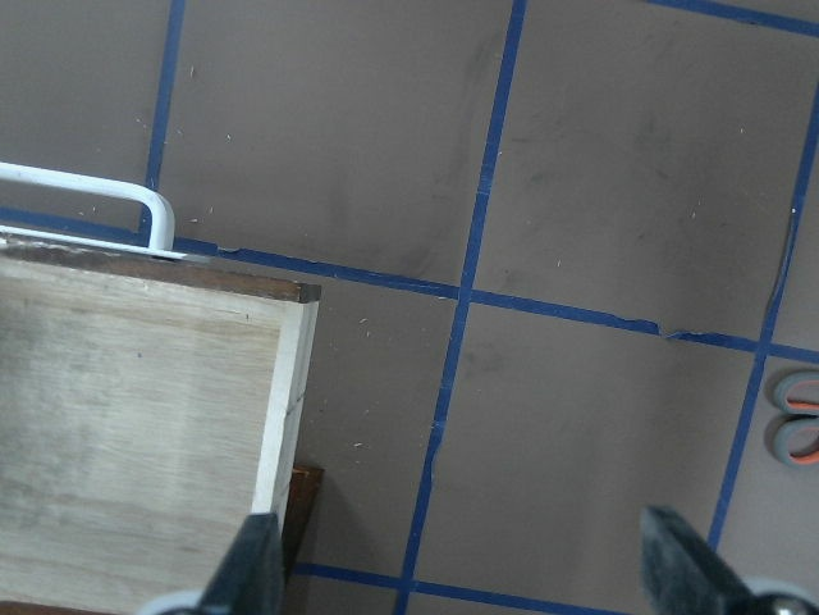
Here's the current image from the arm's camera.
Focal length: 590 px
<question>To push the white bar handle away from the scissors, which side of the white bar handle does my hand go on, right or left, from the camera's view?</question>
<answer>right</answer>
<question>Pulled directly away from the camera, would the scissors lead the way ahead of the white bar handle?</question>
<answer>yes</answer>
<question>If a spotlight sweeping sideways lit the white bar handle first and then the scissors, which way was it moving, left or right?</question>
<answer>right</answer>
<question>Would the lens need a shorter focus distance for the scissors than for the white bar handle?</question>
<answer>no</answer>
